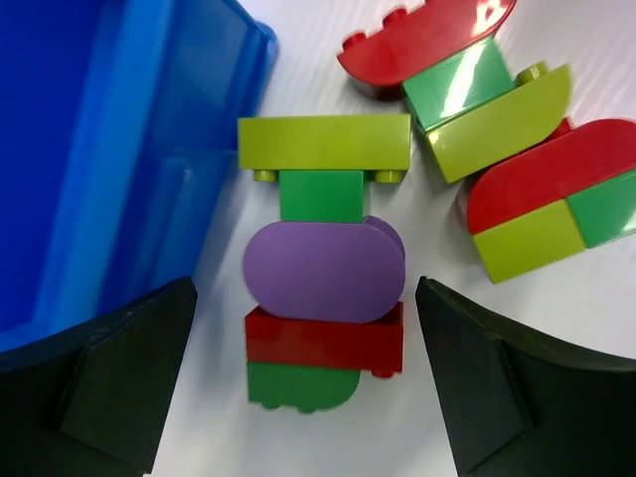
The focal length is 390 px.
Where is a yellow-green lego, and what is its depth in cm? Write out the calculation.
Position in the image: (544, 236)
Edge pixels: (483, 260), (575, 223)
Apparent size = √((575 - 483)² + (260 - 223)²) = 99 px
Real size ≈ 3.1 cm
Depth = focal length × real size / apparent size = 390 × 3.1 / 99 = 12.2 cm
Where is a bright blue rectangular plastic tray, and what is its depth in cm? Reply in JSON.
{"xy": [124, 96], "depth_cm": 9.6}
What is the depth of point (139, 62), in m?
0.093
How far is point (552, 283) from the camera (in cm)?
15.7
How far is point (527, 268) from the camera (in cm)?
13.1
